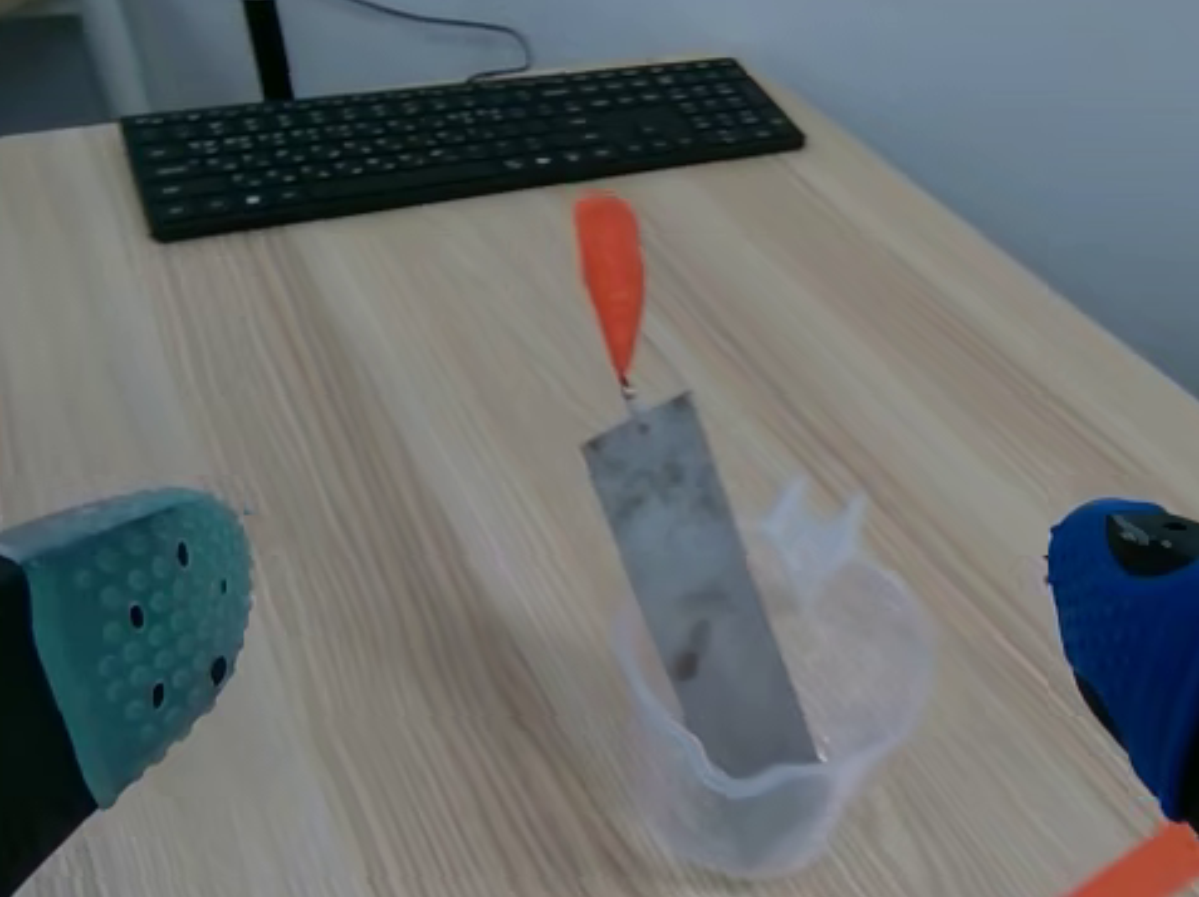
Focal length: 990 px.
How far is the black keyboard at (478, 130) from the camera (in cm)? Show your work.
Real span ~ 41.4 cm
Edges: (133, 182), (762, 89)
Span in the image = sqrt((762 - 133)**2 + (182 - 89)**2) = 636 px
Distance = focal length * real span / span in the image = 990 * 41.4 / 636 = 64.4 cm
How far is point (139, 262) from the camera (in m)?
0.509
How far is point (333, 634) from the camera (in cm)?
37.1
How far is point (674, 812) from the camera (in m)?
0.312
